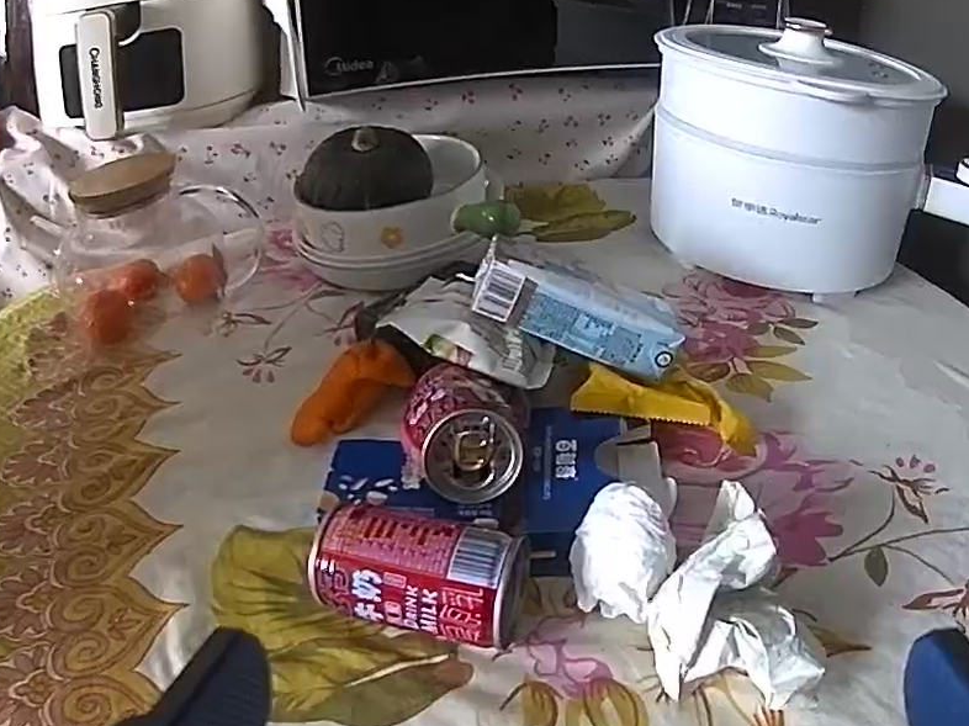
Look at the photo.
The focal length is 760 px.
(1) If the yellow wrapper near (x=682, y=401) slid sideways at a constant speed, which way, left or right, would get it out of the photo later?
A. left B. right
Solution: A
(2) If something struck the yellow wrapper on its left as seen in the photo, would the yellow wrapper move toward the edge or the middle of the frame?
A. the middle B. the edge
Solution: B
